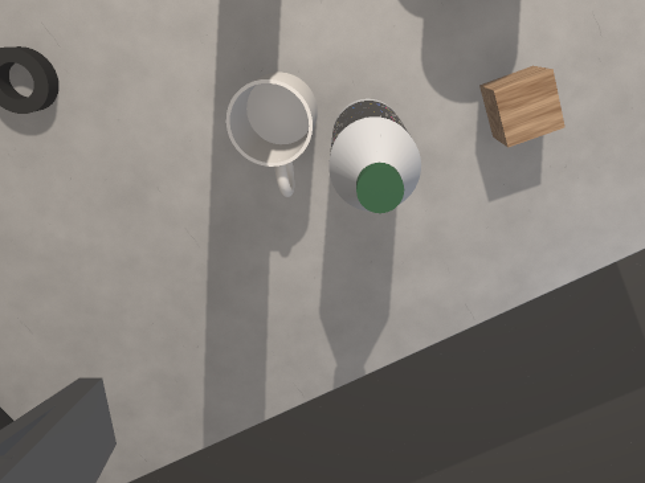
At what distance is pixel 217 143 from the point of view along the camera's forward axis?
1.714 feet

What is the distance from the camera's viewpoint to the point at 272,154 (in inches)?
18.65

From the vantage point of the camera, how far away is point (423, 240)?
0.55m

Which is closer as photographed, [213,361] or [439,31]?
[439,31]

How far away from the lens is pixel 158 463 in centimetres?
67.4

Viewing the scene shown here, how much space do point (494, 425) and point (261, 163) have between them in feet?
3.98

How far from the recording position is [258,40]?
0.49m

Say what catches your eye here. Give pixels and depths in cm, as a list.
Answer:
- bottle (374,151): 35.0 cm
- cube (522,105): 44.6 cm
- mug (273,123): 50.9 cm

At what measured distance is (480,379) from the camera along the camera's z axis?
1333mm

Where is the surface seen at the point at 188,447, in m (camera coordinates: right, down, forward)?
(-0.165, 0.256, 0.663)

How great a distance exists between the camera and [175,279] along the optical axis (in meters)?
0.58

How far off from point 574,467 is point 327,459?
0.69 meters

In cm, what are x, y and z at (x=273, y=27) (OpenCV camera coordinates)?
(-4.4, -19.4, 48.1)

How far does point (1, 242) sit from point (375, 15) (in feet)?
1.45

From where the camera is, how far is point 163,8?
480 millimetres

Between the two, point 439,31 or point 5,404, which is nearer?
point 439,31

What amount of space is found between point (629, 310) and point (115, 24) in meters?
1.26
